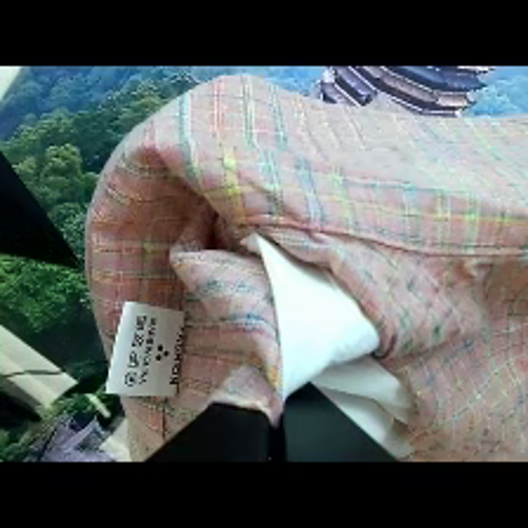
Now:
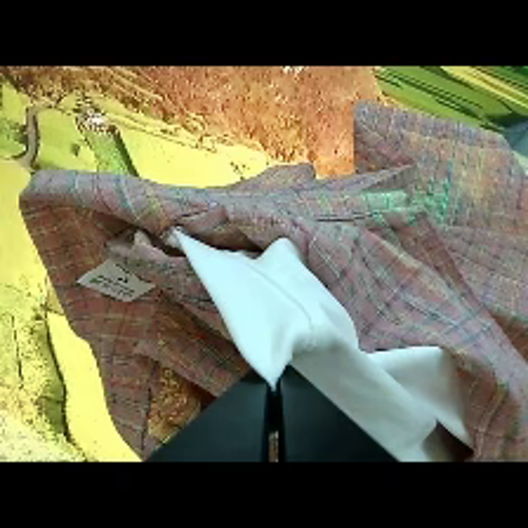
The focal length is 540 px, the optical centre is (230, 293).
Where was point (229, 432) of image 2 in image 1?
on the gripper
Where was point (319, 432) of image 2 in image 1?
on the gripper
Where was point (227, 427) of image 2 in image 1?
on the gripper
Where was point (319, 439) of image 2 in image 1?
on the gripper
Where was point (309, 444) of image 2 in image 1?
on the gripper
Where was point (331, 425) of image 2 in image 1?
on the gripper
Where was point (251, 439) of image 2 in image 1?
on the gripper
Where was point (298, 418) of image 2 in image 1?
on the gripper
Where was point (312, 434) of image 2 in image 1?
on the gripper
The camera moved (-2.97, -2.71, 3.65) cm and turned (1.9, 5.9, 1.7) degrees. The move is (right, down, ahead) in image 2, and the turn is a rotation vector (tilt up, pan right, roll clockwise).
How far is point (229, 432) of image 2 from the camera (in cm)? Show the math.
Same point in image 1: it moves with the camera, so can't triangulate
Estimated depth ≈ 11.4 cm
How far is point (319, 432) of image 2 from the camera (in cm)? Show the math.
Same point in image 1: it moves with the camera, so can't triangulate
Estimated depth ≈ 11.5 cm
